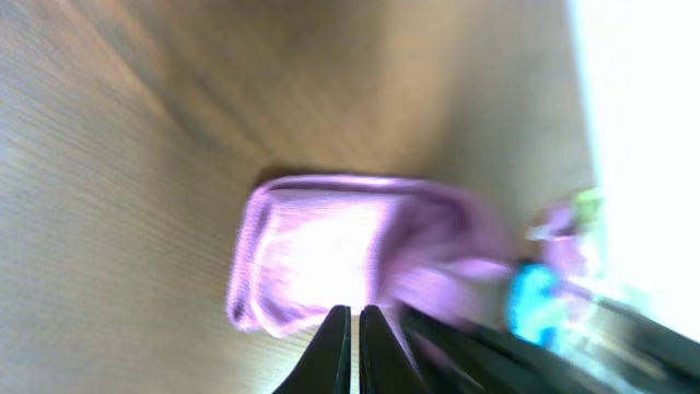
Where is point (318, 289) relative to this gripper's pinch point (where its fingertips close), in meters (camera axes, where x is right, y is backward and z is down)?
(-0.025, -0.176, 0.036)

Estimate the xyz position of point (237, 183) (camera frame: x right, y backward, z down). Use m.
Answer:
(-0.065, -0.202, -0.008)

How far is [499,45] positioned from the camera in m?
0.315

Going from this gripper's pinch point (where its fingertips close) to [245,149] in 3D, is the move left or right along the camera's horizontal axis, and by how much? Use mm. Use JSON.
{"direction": "left", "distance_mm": 59}

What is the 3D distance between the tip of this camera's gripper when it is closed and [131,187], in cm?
13.3

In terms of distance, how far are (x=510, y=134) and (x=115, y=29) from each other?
1.171 ft

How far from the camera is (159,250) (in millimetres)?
186

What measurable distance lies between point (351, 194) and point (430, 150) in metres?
0.088

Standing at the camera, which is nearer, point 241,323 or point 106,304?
point 106,304

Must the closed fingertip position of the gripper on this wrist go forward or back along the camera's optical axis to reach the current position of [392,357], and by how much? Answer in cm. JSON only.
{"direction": "back", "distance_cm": 3.0}

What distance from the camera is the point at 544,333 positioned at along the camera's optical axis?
0.543 metres

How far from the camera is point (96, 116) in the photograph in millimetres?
151

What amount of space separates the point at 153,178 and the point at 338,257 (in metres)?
0.144

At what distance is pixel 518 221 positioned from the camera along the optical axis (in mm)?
470

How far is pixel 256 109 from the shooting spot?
0.195 metres

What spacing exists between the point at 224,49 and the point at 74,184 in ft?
0.300

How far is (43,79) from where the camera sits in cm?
13.7

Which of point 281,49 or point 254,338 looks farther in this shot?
point 254,338

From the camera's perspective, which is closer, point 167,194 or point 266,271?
point 167,194

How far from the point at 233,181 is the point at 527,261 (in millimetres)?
490

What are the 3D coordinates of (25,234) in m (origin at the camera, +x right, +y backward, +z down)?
(-0.138, -0.149, 0.016)

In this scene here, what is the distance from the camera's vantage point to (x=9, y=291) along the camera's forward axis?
0.151 meters

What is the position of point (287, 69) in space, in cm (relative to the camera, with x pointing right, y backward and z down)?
(-3.6, -19.8, -7.2)

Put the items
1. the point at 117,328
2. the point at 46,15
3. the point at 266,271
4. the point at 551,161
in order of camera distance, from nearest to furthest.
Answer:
1. the point at 46,15
2. the point at 117,328
3. the point at 266,271
4. the point at 551,161

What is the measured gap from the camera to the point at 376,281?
1.008ft

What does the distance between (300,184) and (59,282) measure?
0.131m

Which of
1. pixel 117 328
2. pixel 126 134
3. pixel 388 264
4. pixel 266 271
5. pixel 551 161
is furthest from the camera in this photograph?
pixel 551 161
